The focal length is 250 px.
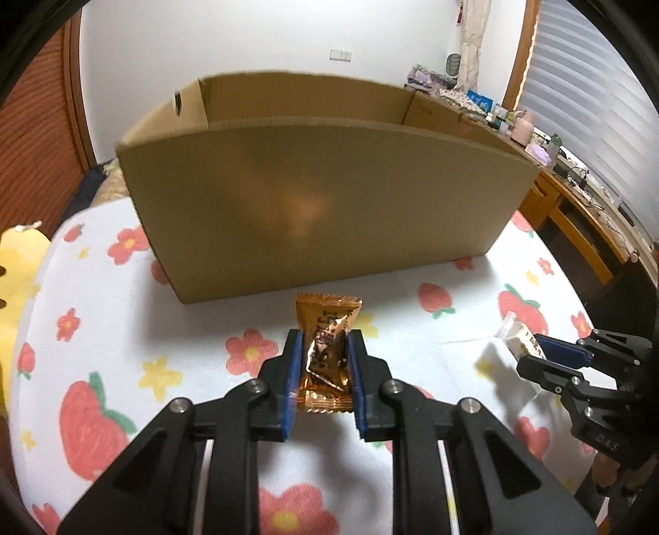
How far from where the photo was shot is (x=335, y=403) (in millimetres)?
98

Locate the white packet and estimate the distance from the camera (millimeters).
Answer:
(517, 336), 134 millimeters

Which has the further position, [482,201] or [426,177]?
[482,201]

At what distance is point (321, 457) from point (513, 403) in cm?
15.3

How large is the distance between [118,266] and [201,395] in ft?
0.482

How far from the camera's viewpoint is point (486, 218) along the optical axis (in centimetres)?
18.7

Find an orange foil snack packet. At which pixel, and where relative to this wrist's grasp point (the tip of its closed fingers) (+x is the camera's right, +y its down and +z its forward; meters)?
(328, 342), offset (0.001, -0.001, -0.011)

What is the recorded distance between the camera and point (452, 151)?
118 mm

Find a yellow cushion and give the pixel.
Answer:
[17,272]

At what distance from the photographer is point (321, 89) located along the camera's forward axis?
0.861 ft

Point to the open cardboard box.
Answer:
(321, 214)

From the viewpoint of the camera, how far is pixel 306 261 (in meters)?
0.163

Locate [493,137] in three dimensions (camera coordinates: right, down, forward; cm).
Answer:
(17.6, -14.3, 19.7)

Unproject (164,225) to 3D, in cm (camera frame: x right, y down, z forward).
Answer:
(-8.1, -2.3, 10.6)

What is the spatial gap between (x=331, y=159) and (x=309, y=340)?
0.284 ft

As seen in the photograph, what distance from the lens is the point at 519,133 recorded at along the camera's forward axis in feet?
3.395

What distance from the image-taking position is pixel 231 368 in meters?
0.140

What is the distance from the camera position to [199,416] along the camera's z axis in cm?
6.5

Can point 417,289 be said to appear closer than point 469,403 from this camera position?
No

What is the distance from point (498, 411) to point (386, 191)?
6.95 inches

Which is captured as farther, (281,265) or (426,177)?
(281,265)
